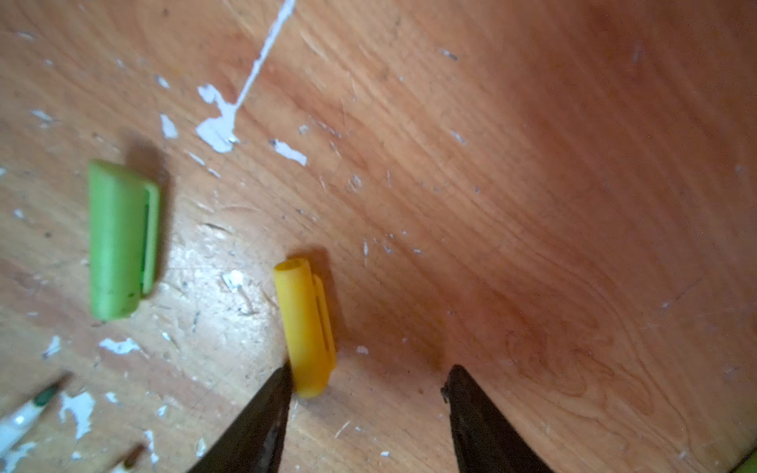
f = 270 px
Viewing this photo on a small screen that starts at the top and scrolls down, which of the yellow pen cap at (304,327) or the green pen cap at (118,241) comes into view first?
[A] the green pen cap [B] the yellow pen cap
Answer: A
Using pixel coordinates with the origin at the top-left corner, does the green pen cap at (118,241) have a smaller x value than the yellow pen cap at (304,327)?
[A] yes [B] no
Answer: A
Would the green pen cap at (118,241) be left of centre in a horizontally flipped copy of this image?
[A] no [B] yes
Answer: A
